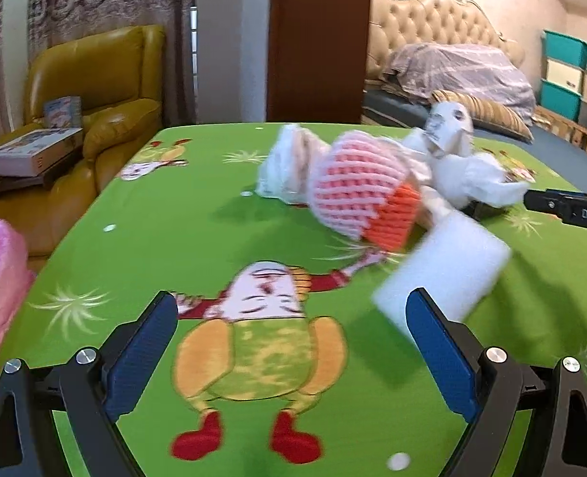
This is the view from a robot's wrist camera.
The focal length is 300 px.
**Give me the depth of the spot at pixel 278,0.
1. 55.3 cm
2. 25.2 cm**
1

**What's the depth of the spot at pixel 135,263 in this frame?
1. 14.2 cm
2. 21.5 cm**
2

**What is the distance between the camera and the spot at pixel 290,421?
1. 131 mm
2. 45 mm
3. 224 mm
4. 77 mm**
1

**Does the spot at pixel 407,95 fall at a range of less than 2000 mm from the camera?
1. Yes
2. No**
1

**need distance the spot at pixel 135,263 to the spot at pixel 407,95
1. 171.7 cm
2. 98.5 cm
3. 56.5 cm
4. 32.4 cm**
1

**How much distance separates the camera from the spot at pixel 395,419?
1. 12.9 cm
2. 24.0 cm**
1

